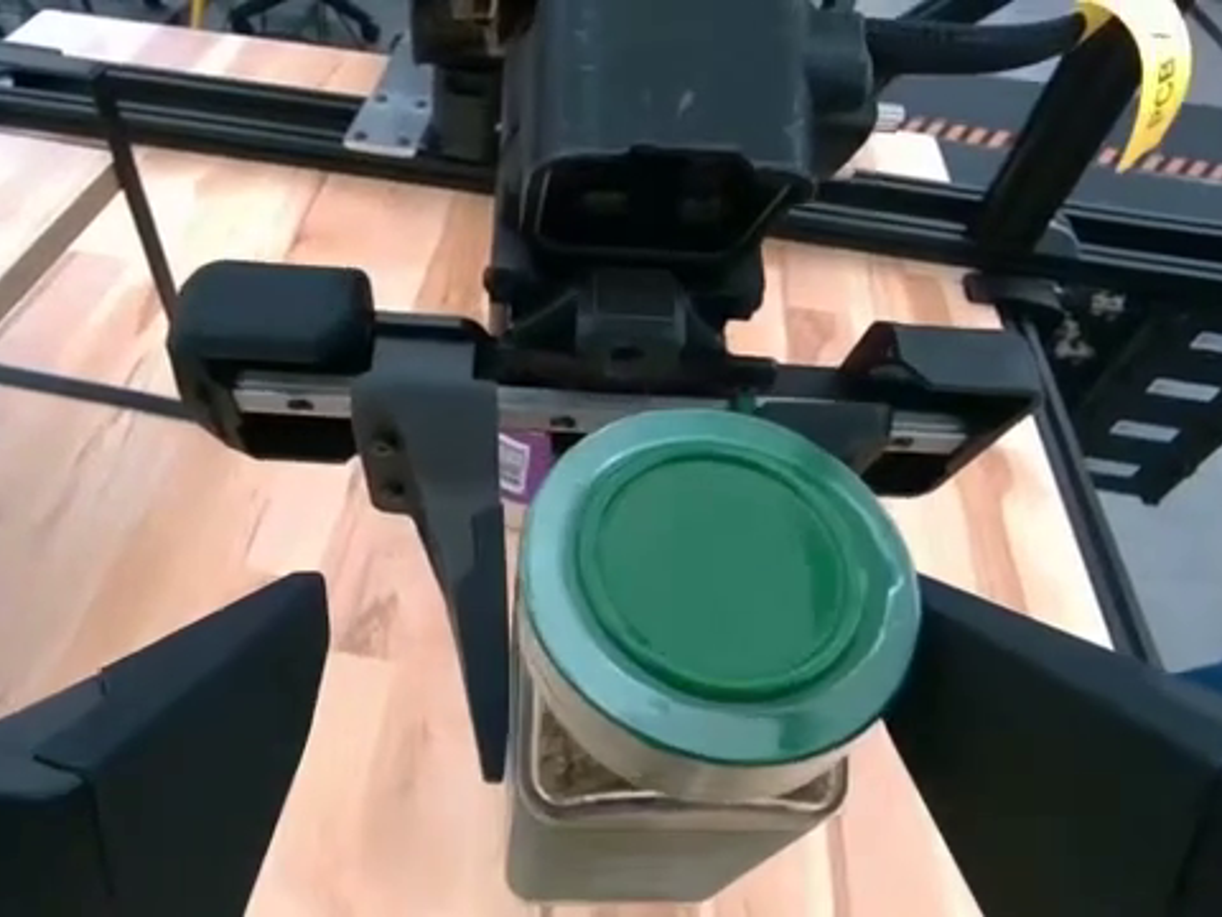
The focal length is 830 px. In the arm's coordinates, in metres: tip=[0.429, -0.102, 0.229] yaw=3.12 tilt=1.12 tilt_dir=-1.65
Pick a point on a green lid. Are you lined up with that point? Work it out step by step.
Green lid: pixel (726, 561)
Going straight down, the gripper lands at: (592, 610)
Error right in the image ≈ 0.011 m
Error up in the image ≈ -0.007 m (as if seen from straight overhead; perspective puts the point's pixel above the landing spot)
Image right, in the arm's axes = (cos(yaw), sin(yaw)) = (cos(3.12), sin(3.12)) = (-1.000, 0.022)
Image up, in the arm's axes = (-sin(yaw), cos(yaw)) = (-0.022, -1.000)
Move = error right × image right + error up × image up = 0.011 × (-1.000, 0.022) + (-0.007) × (-0.022, -1.000) = (-0.011, 0.007) m
Goal = tip + move = (0.429, -0.102) + (-0.011, 0.007) = (0.418, -0.095) m
Distance to move = √((-0.011)² + 0.007²) = 0.013 m
Lined up (within 0.02 m)? 0.013 < 0.02, so yes
